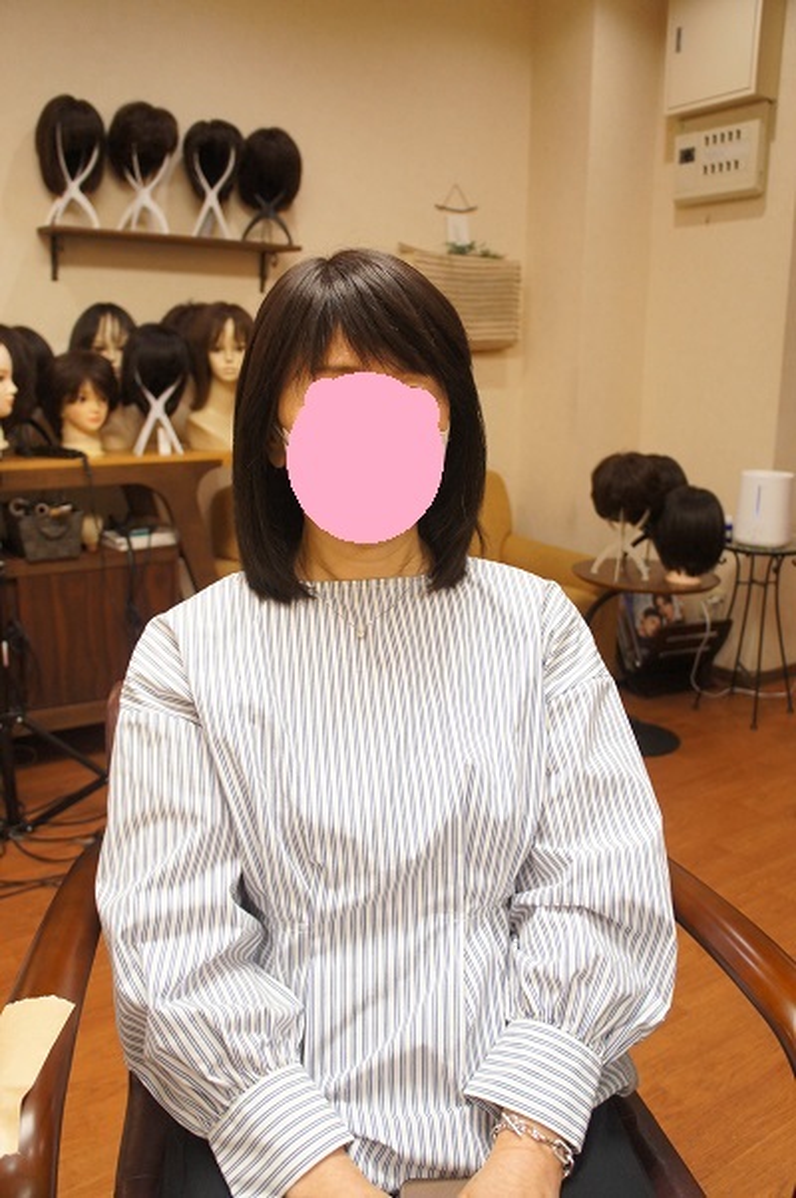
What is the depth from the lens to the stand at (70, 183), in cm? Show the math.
Edge pixels: (57, 127), (53, 226)
Actual size across the line of sight ~ 31.2 cm
Size in pixels = sqrt((57 - 53)**2 + (226 - 127)**2) = 99 px
Focal length ~ 930 px
Depth = focal length * actual size / size in pixels = 930 * 31.2 / 99 = 293.1 cm
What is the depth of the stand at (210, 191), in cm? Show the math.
Edge pixels: (231, 148), (230, 238)
Actual size across the line of sight ~ 30.9 cm
Size in pixels = sqrt((231 - 230)**2 + (238 - 148)**2) = 90 px
Depth = focal length * actual size / size in pixels = 930 * 30.9 / 90 = 319.3 cm
